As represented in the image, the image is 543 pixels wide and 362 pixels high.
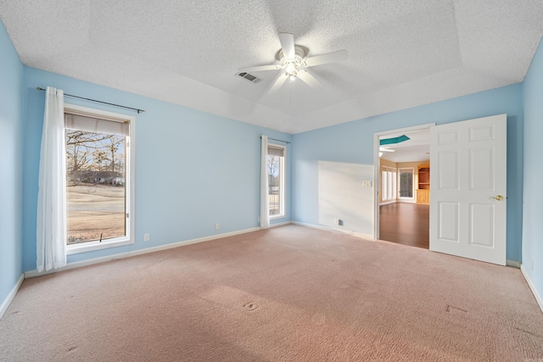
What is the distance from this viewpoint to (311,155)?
554 centimetres

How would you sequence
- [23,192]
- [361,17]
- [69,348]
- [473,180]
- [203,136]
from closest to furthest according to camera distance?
[69,348], [361,17], [23,192], [473,180], [203,136]

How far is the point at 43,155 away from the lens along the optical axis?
2.56 meters

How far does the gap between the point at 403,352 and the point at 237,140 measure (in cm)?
422

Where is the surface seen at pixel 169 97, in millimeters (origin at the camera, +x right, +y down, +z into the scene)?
(-1739, -1414, 3605)

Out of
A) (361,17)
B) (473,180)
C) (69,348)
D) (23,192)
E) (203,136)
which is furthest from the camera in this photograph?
(203,136)

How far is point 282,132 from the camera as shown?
18.8 ft

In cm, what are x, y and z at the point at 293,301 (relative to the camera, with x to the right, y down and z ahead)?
(21, 118, 208)

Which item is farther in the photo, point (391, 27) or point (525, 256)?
point (525, 256)

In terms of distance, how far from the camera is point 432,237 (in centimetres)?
355

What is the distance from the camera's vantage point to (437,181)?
138 inches

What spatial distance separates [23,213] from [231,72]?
3.16 meters

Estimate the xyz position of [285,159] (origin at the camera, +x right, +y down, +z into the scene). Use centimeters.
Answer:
(39, -59, 586)

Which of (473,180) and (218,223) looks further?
(218,223)

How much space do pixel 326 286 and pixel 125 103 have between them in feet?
12.6

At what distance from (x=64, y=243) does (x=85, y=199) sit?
85 cm

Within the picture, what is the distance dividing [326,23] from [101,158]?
371 cm

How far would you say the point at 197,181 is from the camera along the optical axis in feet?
13.4

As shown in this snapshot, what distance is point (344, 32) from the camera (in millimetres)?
2275

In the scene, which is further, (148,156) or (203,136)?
(203,136)

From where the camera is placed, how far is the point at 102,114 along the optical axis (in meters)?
3.08

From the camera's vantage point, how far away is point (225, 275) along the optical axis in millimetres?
2660

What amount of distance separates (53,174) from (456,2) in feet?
15.2
